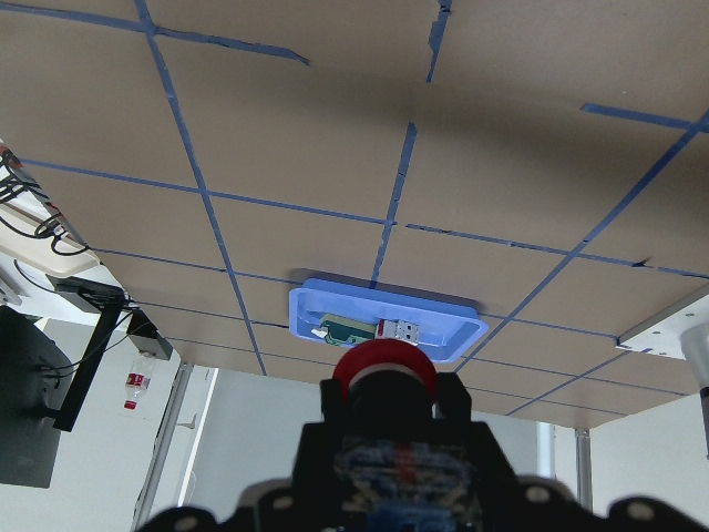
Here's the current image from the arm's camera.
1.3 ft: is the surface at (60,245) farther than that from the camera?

Yes.

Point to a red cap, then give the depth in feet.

(382,366), 0.6 ft

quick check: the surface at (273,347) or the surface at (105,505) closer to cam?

The surface at (273,347).

